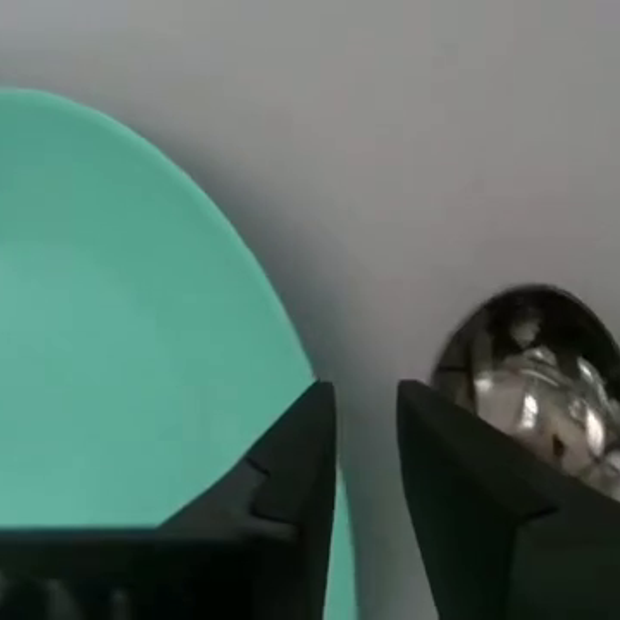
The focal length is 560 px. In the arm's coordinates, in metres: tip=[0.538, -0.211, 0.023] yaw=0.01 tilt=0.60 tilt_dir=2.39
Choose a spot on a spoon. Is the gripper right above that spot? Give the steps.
Spoon: at (539, 383)
Spot straight below the gripper: (399, 396)
Error right in the image ≈ 0.030 m
Error up in the image ≈ 0.005 m
Image right, in the arm's axes = (cos(yaw), sin(yaw)) = (cos(0.01), sin(0.01)) = (1.000, 0.010)
Image up, in the arm's axes = (-sin(yaw), cos(yaw)) = (-0.010, 1.000)
Move = error right × image right + error up × image up = 0.030 × (1.000, 0.010) + 0.005 × (-0.010, 1.000) = (0.030, 0.005) m
Goal = tip + move = (0.538, -0.211) + (0.030, 0.005) = (0.568, -0.206) m
Distance to move = √(0.030² + 0.005²) = 0.030 m
Lined up (within 0.02 m)? 0.030 ≥ 0.02, so no
